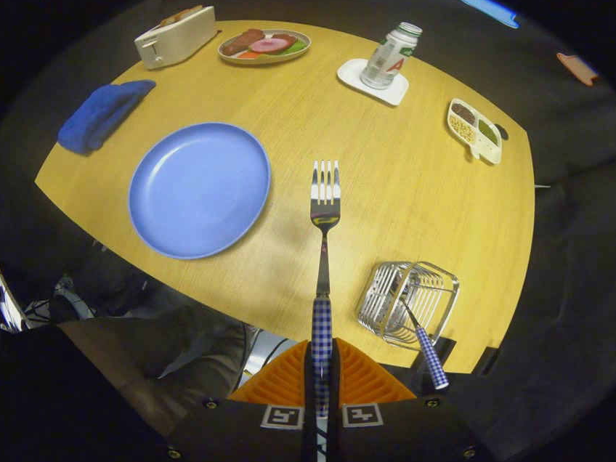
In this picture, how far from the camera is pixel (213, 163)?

It's roughly 12.2 in from the lens.

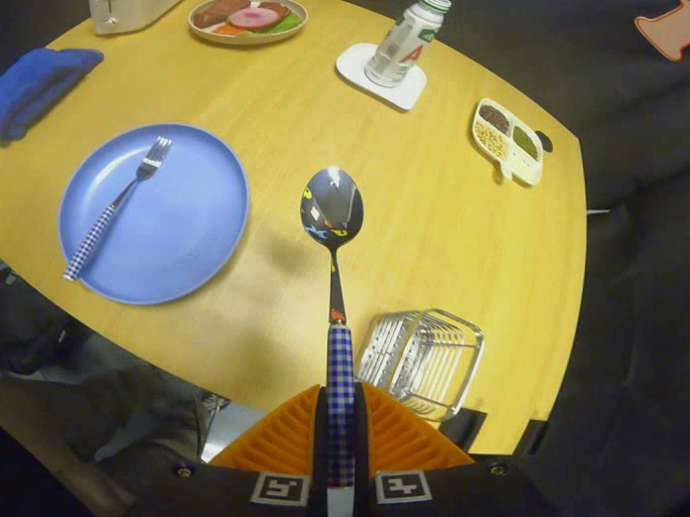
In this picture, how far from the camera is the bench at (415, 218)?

It's roughly 15.1 in from the lens.

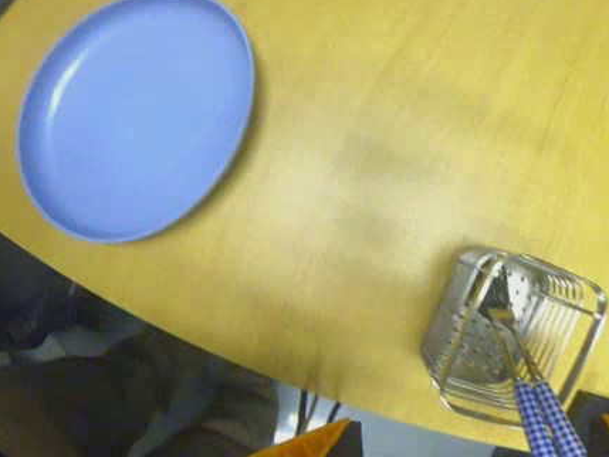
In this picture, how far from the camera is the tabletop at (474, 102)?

It's roughly 12.4 in from the lens.

